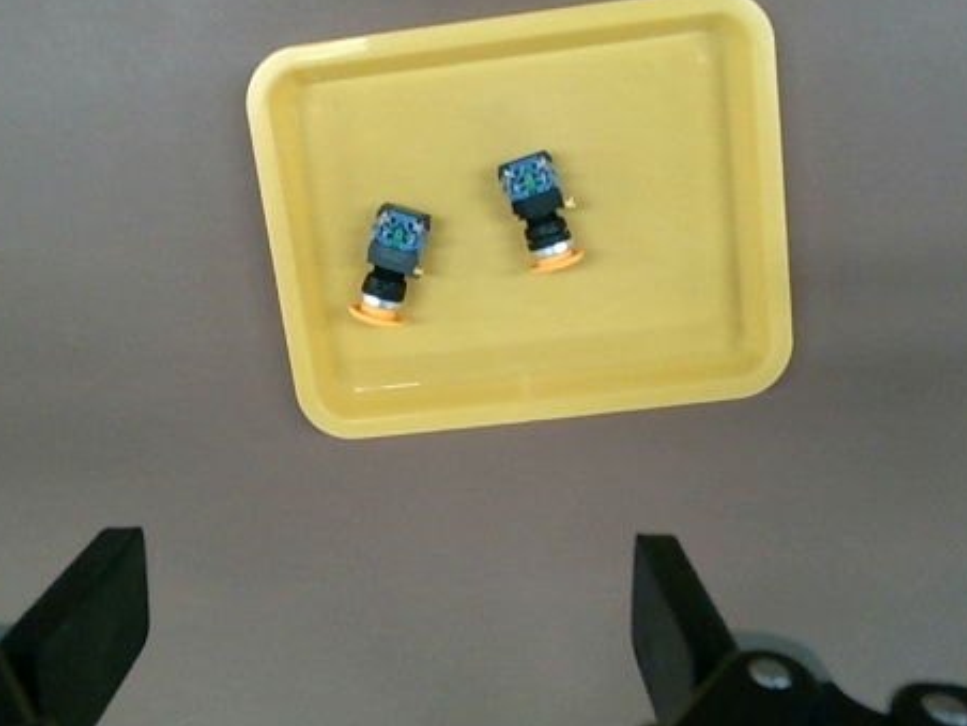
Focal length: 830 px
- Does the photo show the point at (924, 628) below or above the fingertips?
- below
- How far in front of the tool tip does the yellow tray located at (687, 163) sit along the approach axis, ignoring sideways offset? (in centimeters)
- about 39.4 cm
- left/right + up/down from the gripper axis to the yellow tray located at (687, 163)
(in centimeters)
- right by 16.9 cm; up by 7.3 cm
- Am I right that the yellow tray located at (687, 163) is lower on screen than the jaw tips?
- no
